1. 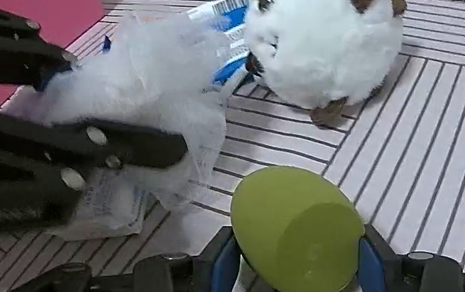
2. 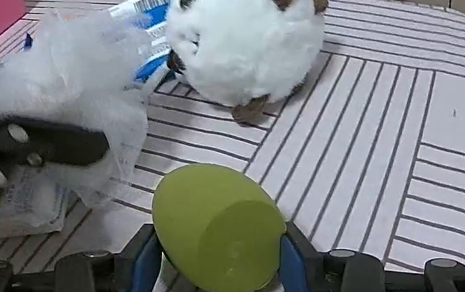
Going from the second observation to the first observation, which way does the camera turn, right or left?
left

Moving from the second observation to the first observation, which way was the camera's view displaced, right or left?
left

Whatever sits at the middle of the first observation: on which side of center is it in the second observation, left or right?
left

